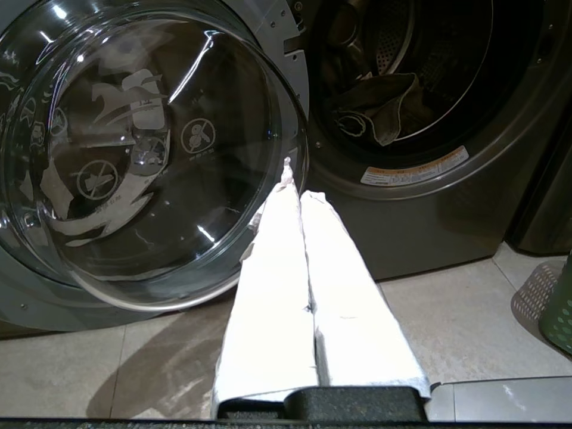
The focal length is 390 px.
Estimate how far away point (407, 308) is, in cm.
97.2
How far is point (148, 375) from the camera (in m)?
0.890
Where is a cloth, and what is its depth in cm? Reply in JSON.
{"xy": [383, 112], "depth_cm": 80.3}
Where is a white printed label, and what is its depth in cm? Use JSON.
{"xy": [378, 176], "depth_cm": 84.0}
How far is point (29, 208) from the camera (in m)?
0.426
